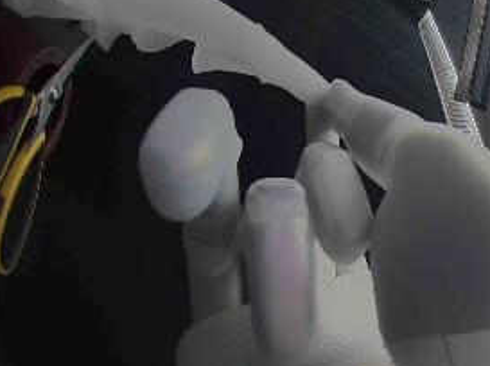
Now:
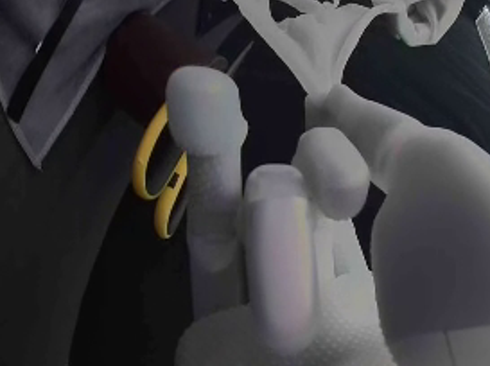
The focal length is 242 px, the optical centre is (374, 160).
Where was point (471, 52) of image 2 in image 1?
[411, 54]
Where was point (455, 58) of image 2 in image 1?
[395, 59]
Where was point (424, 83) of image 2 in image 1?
[358, 83]
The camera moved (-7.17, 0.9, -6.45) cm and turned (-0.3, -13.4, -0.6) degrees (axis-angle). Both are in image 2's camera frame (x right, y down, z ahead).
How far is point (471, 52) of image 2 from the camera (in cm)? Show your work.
In image 1: (411, 54)
Lens distortion: too large to triangulate
Estimated depth ≈ 210.6 cm
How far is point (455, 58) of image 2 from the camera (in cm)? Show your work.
In image 1: (395, 59)
Lens distortion: too large to triangulate
Estimated depth ≈ 186.5 cm
